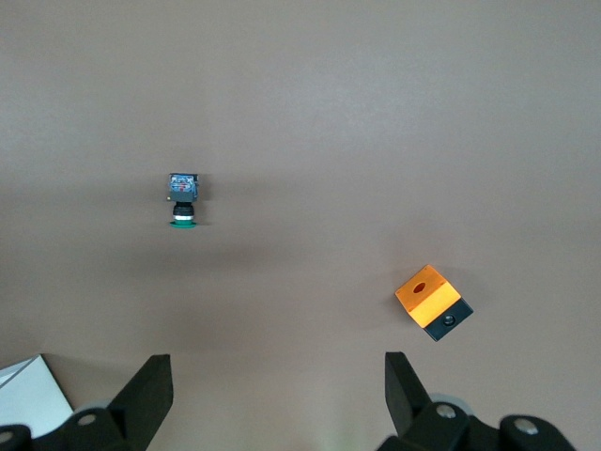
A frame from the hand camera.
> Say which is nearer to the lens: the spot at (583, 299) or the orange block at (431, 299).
The orange block at (431, 299), I think.
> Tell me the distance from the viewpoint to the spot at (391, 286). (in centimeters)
Its depth is about 58.5 cm.
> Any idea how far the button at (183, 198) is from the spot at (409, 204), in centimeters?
The distance is about 33.5 cm.
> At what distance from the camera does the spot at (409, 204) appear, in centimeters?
55.4 cm or so.
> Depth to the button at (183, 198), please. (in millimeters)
Roughly 514 mm from the viewpoint.
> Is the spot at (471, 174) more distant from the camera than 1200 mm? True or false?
false
